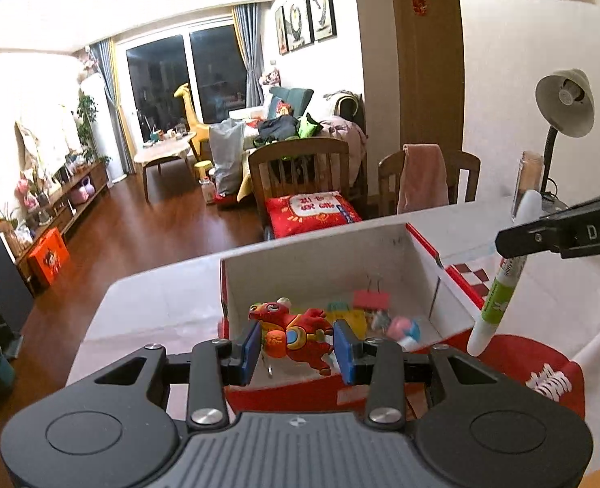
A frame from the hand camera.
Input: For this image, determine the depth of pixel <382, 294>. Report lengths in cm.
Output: 41.8 cm
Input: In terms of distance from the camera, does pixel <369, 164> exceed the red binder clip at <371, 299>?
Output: yes
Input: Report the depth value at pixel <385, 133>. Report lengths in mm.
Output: 2120 mm
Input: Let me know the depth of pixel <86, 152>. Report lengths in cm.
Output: 327.2 cm
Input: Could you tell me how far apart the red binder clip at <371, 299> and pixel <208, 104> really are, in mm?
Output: 4690 mm
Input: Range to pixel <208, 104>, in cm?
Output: 423.8 cm
